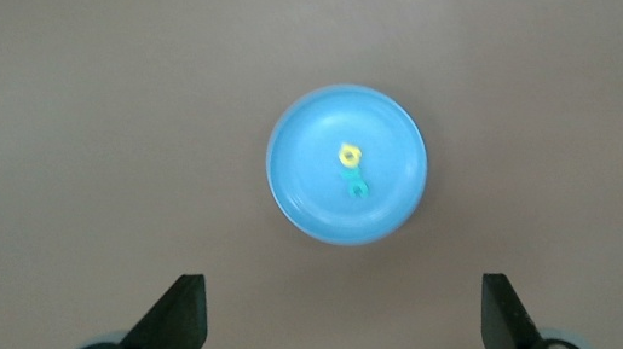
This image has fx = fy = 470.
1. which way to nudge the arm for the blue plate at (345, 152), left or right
left
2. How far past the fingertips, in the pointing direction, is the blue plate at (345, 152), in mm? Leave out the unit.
432
